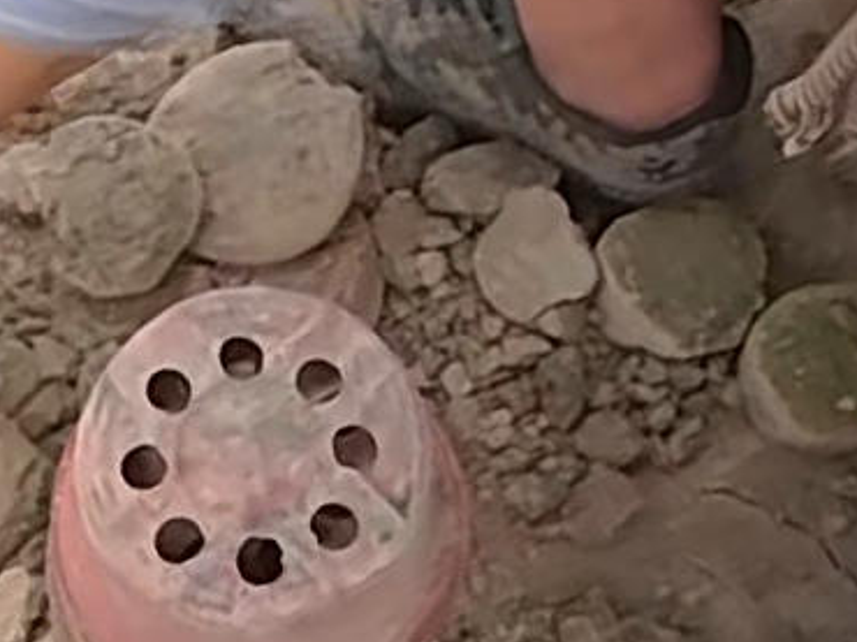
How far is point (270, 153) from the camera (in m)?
0.575
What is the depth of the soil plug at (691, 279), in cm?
60.1
